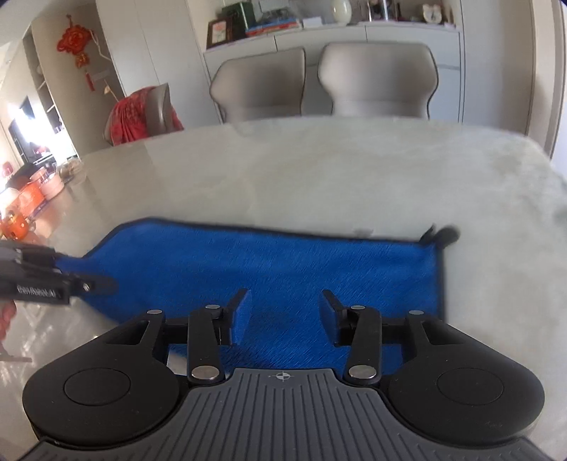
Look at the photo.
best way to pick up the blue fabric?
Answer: Pinch it at an edge or corner and lift slowly so it doesn't bunch up.
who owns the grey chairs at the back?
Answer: Can't tell from a photo.
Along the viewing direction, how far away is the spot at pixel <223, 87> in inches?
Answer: 41.0
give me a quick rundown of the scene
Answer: A blue cloth is spread out on a pale table, with a black two-fingered gripper in the foreground and another black device reaching in from the left. Chairs stand around the far side, one with something red draped over it. Behind them is a white cabinet with assorted items on top.
